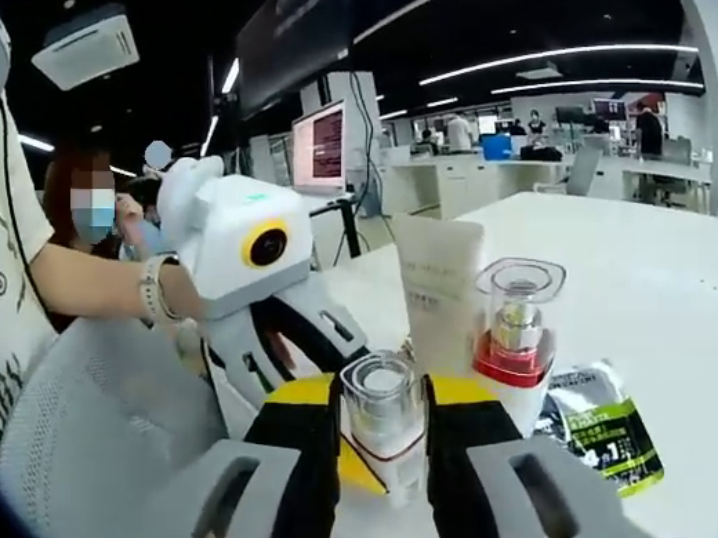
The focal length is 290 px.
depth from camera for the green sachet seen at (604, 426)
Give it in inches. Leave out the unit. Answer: 5.9
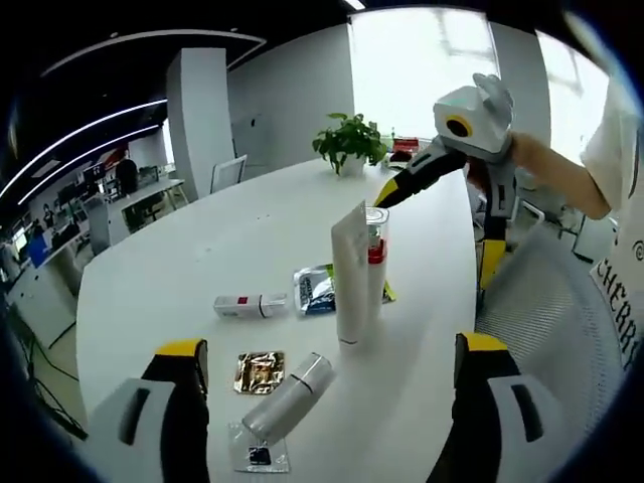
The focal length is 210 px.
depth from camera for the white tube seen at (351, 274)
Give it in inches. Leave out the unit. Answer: 6.7
